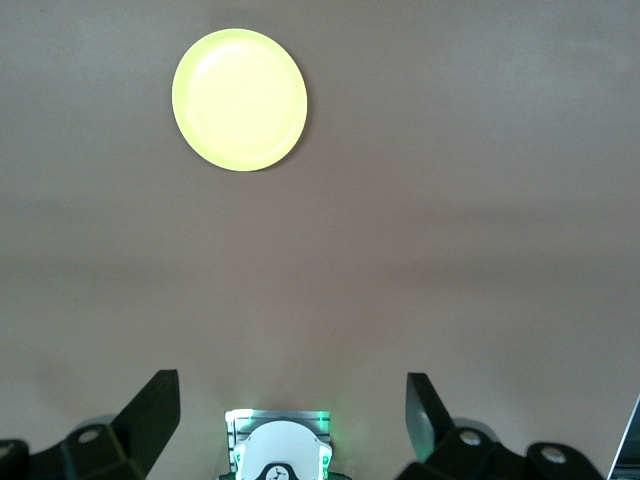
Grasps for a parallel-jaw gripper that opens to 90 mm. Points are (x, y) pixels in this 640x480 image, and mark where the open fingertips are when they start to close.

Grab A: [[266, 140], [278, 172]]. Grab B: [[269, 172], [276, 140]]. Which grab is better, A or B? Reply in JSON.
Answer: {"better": "A", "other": "slips"}

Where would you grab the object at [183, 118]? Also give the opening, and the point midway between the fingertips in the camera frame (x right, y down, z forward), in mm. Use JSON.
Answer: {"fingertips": [[243, 23], [246, 60]], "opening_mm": 45, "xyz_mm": [-104, -268, 517]}

